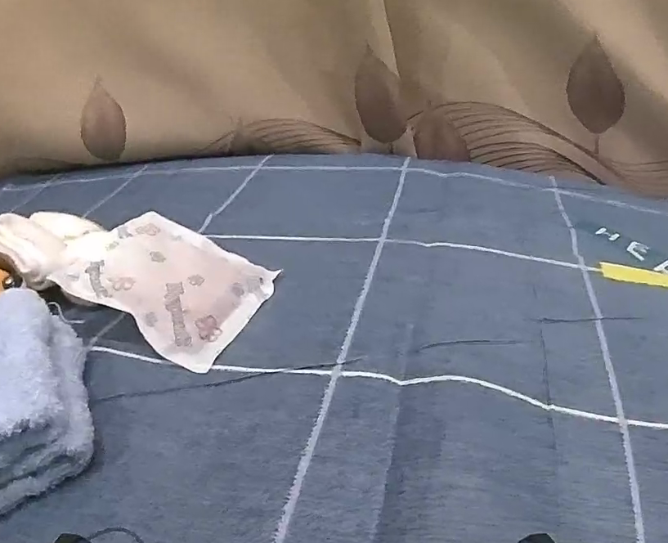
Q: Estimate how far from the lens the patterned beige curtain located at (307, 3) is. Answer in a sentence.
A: That's 0.382 meters.
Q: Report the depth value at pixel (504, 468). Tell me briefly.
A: Depth: 0.156 meters.
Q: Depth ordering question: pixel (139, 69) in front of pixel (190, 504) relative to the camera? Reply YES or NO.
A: NO
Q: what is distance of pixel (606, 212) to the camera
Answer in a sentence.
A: It's 0.351 meters away.
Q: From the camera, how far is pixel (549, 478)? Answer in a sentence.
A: It's about 0.152 meters away.
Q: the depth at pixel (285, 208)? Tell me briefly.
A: 0.363 meters.
